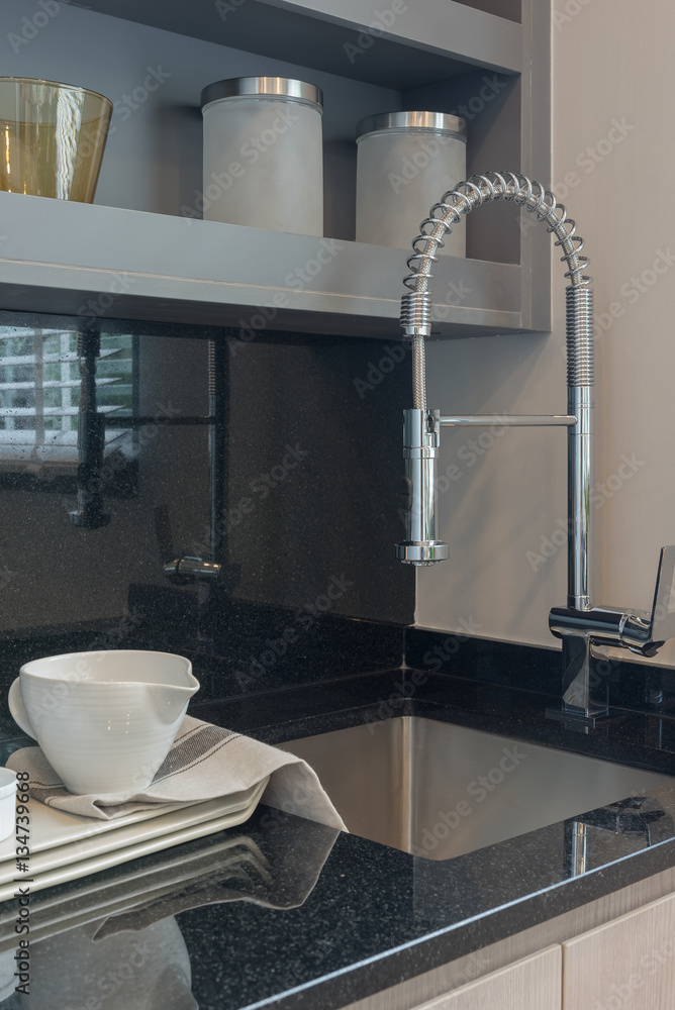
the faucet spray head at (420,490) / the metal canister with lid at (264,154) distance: 1.1 ft
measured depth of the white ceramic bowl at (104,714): 3.9 ft
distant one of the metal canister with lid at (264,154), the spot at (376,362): the spot at (376,362)
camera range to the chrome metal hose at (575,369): 5.1 ft
